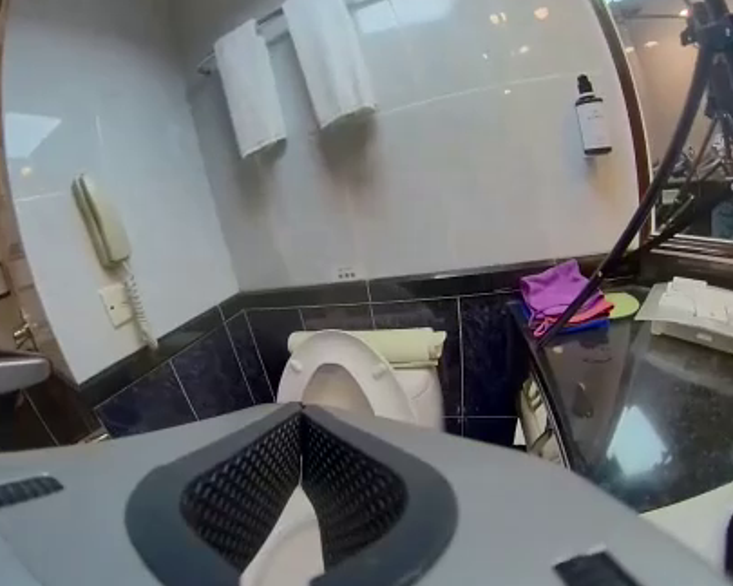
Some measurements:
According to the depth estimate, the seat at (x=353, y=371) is 0.587 m from the camera.
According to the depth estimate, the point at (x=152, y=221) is 0.560 m from the camera.
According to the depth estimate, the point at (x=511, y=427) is 0.812 m from the camera.
